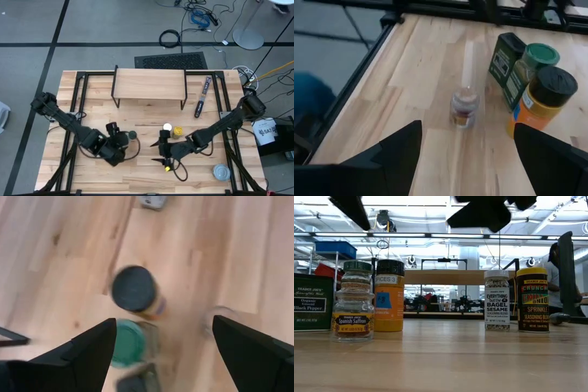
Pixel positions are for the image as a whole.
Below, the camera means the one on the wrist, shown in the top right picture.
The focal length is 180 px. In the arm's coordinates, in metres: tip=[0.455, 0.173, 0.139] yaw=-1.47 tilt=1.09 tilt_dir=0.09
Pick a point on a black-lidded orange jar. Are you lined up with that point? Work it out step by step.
Black-lidded orange jar: at (543, 100)
Going straight down, the gripper lands at: (458, 192)
Error right in the image ≈ 0.091 m
Error up in the image ≈ 0.069 m
Image right, in the arm's axes = (cos(yaw), sin(yaw)) = (cos(-1.47), sin(-1.47)) = (0.101, -0.995)
Image up, in the arm's axes = (-sin(yaw), cos(yaw)) = (0.995, 0.101)
Move = error right × image right + error up × image up = 0.091 × (0.101, -0.995) + 0.069 × (0.995, 0.101) = (0.078, -0.084) m
Target = tip + move = (0.455, 0.173) + (0.078, -0.084) = (0.533, 0.089) m
Distance to move = √(0.078² + (-0.084)²) = 0.115 m
Lined up (within 0.02 m)? 0.115 ≥ 0.02, so no
